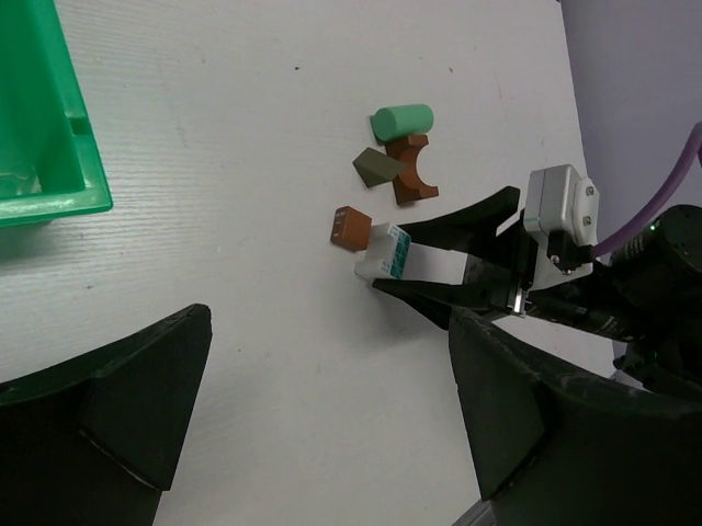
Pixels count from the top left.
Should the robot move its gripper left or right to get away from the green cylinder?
left
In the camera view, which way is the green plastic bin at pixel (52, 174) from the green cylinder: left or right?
left
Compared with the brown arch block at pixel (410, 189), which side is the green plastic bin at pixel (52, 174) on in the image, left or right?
left
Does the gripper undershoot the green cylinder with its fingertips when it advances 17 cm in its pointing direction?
yes
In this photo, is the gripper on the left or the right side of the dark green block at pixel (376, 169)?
left
